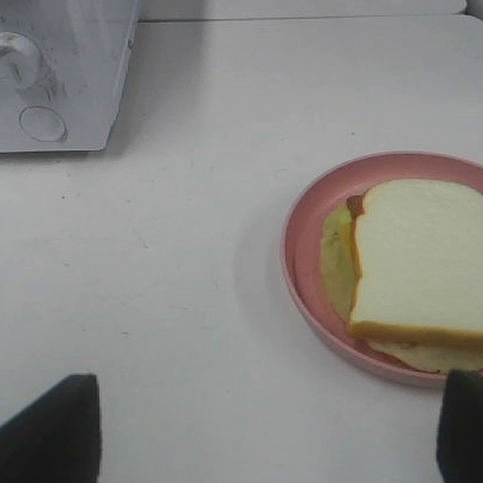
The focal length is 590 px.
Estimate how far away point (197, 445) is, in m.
0.36
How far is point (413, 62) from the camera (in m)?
0.64
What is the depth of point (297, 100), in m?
0.59
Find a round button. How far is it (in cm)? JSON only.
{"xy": [42, 123], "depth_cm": 49.2}
